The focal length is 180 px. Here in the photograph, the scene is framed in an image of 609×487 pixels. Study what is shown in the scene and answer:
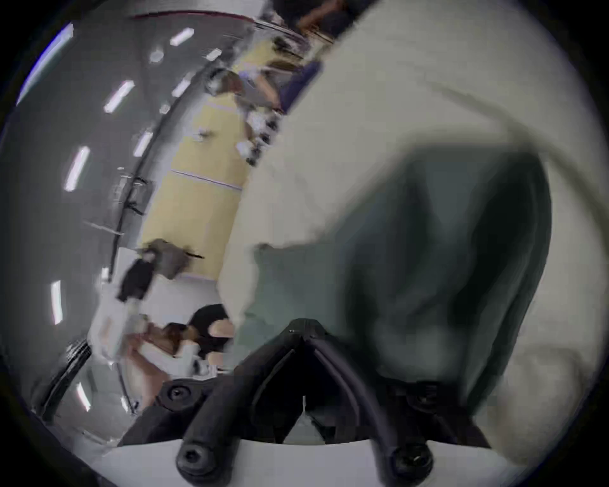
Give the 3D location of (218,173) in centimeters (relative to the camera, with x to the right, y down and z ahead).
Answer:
(-92.0, -74.7, 168.9)

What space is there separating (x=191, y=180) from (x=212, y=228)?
1.850 ft

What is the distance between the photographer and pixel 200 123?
5.030 feet

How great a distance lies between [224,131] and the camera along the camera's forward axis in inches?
66.23

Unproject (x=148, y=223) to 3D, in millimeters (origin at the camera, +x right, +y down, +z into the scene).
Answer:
(-1537, -204, 1332)

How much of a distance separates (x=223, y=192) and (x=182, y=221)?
51.7cm

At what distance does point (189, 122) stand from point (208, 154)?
1.699 ft

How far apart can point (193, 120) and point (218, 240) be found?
1461 mm

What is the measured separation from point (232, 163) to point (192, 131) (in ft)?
2.105

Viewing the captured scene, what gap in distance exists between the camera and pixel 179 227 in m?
1.507

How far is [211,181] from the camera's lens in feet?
5.445

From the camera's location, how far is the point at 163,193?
4.624 feet

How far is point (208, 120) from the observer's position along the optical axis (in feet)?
5.180

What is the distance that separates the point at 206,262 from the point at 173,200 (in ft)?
2.389

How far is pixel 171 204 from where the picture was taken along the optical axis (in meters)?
1.459

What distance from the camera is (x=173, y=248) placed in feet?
4.826

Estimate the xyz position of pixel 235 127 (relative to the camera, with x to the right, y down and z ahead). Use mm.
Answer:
(-815, -1369, 1737)

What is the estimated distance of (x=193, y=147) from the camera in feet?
5.029
